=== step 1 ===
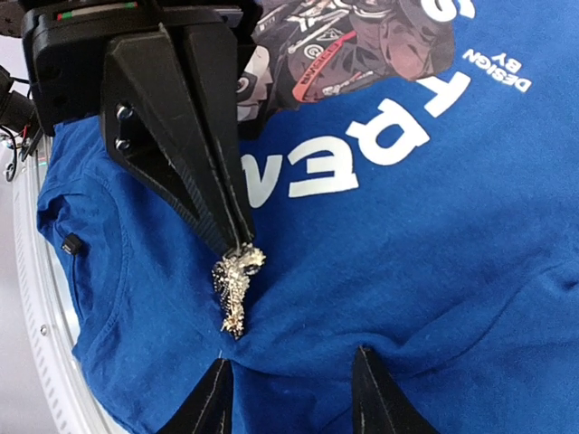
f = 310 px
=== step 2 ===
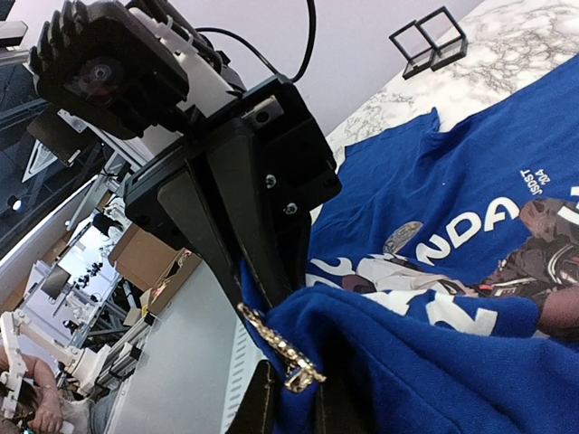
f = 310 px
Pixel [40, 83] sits 71 mm from the camera.
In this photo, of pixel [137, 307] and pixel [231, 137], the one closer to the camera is pixel [231, 137].
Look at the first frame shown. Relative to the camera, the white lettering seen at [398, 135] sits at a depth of 126 mm.
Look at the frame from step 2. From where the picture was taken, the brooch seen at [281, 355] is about 81 mm away.
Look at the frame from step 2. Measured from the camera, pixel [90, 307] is 2617 mm away.
